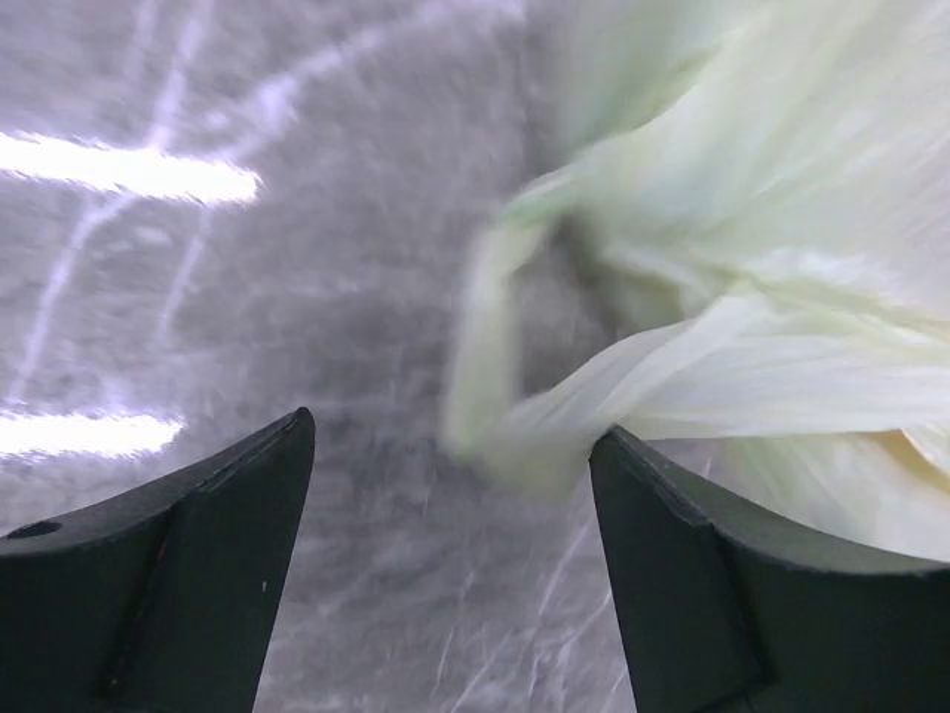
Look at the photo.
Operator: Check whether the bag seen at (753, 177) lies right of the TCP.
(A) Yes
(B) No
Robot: (A) Yes
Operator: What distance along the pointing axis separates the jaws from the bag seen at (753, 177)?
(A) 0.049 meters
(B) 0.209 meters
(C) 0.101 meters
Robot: (C) 0.101 meters
